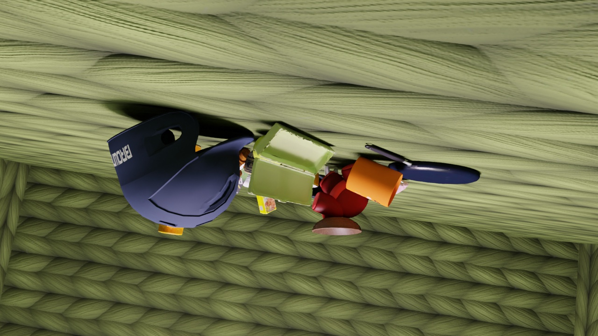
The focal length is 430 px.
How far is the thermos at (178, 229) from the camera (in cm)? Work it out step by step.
Opposite edges: (196, 144), (177, 235)
Real size parallel to the image plane ≈ 23.7 cm
Size in the image = √((196 − 177)² + (235 − 144)²) = 93 px
Depth = focal length × real size ÷ size in the image = 430 × 23.7 ÷ 93 = 109.6 cm
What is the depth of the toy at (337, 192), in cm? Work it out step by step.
Opposite edges: (313, 199), (368, 199)
Real size parallel to the image plane ≈ 13.8 cm
Size in the image = 368 − 313 = 55 px
Depth = focal length × real size ÷ size in the image = 430 × 13.8 ÷ 55 = 107.9 cm
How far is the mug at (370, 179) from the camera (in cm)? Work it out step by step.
Opposite edges: (350, 170), (396, 191)
Real size parallel to the image plane ≈ 11.1 cm
Size in the image = √((396 − 350)² + (191 − 170)²) = 51 px
Depth = focal length × real size ÷ size in the image = 430 × 11.1 ÷ 51 = 93.6 cm
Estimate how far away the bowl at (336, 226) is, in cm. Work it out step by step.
Opposite edges: (312, 229), (361, 229)
Real size parallel to the image plane ≈ 11.6 cm
Size in the image = 361 − 312 = 49 px
Depth = focal length × real size ÷ size in the image = 430 × 11.6 ÷ 49 = 101.8 cm
